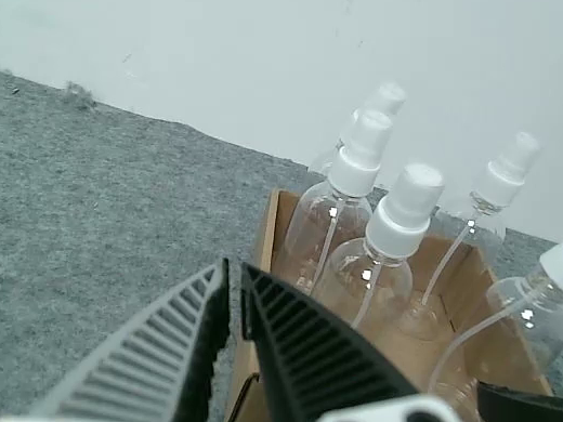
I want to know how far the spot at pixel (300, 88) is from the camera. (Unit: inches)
From the lens, the spot at pixel (300, 88) is about 21.4 in away.
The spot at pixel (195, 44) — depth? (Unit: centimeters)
The z-distance from the camera to the spot at pixel (195, 44) is 52.9 cm.
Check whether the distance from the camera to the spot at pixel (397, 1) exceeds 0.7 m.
No.
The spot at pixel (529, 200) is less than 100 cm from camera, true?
Yes.
